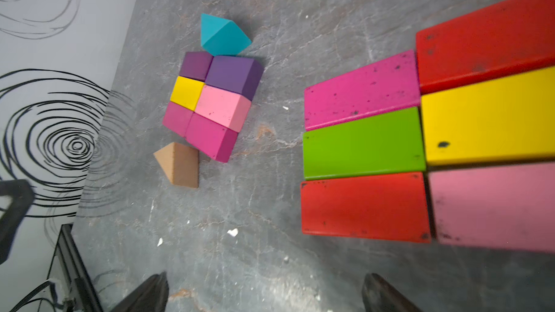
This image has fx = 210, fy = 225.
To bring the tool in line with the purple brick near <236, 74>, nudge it left.
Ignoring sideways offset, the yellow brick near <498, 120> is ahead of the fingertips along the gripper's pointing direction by 1.8 cm.
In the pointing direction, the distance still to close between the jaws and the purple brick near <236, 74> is 13.5 cm.
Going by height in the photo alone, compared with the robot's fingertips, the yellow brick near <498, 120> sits higher.
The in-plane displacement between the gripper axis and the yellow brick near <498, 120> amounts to 9.1 cm to the right and 6.7 cm up.
